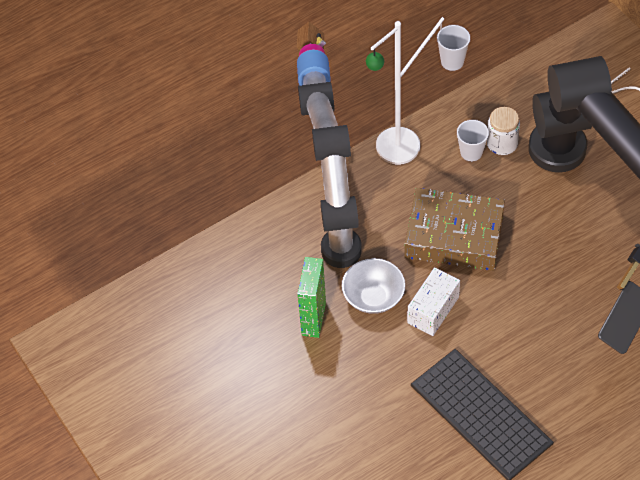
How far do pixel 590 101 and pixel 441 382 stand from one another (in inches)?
26.66

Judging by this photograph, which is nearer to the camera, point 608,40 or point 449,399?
point 449,399

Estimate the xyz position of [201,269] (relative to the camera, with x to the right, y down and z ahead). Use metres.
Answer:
(-0.267, 0.067, 3.740)

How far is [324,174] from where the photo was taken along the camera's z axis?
358.5cm

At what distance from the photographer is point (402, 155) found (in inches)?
152.54

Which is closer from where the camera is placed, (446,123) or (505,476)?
(505,476)

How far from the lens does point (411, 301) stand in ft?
11.773

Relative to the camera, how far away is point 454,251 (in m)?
3.672

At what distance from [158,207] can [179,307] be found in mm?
1032

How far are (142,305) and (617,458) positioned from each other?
1089mm

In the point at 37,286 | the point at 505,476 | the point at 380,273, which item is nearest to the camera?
the point at 505,476

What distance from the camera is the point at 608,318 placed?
342.0cm

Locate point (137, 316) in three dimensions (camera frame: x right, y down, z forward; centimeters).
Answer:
(-40.5, 17.0, 367.9)

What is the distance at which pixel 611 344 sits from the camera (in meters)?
3.410

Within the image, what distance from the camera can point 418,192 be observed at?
375.8cm

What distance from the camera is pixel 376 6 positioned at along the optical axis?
16.590 ft

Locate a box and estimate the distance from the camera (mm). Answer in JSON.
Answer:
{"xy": [454, 229], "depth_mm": 3700}

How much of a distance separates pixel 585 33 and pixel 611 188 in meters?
0.466
